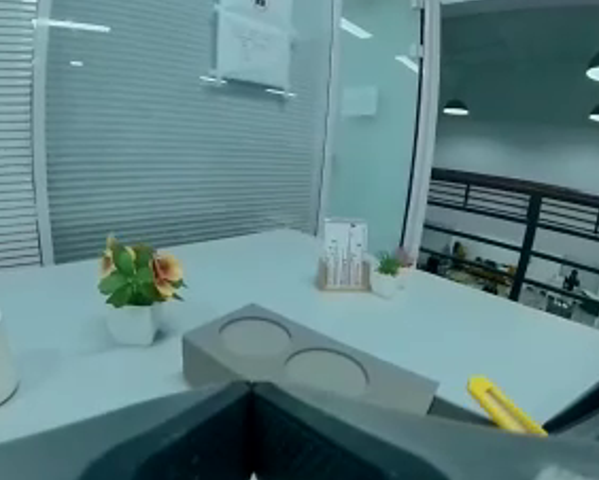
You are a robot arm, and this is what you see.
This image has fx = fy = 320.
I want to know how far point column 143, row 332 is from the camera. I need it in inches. Around 14.8 in.
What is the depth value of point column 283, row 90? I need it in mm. Around 1131 mm.
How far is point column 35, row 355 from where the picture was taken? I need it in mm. Around 316 mm.
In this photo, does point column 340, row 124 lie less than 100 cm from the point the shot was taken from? No.
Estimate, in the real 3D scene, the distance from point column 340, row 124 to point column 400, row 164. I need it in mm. Around 629 mm.
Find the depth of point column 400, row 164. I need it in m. Around 1.930 m.
